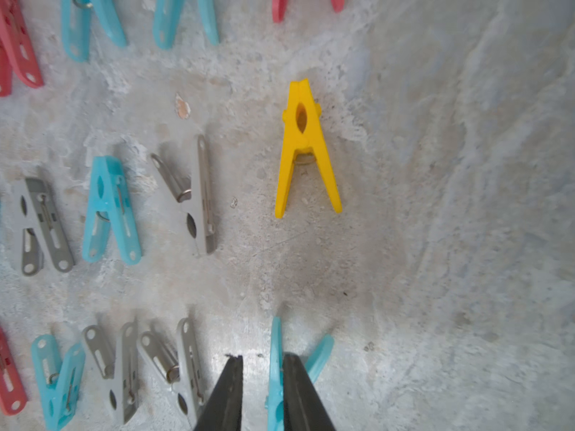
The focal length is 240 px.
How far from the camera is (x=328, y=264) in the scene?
12.0 centimetres

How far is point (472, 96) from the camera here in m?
0.11

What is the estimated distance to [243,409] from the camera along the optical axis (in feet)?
0.43

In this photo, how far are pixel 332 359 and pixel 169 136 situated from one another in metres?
0.14

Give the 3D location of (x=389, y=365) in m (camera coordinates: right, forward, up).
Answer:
(0.048, 0.120, -0.068)

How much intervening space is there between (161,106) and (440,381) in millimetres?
189

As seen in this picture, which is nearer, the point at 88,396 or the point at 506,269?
the point at 506,269

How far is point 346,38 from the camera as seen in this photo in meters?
0.12

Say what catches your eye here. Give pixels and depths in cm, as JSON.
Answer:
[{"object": "yellow peg", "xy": [302, 140], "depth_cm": 10.8}, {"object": "teal peg", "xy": [275, 347], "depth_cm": 12.3}]

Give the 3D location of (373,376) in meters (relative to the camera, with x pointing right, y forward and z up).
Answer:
(0.042, 0.121, -0.074)

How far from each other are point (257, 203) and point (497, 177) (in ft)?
0.34

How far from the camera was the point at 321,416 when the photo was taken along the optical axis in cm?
6.3

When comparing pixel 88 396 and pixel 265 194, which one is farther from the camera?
pixel 88 396

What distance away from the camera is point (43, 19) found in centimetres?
13.1

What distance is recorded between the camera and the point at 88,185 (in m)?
0.13

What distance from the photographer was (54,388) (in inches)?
5.23

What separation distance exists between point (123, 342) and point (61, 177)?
0.10 meters
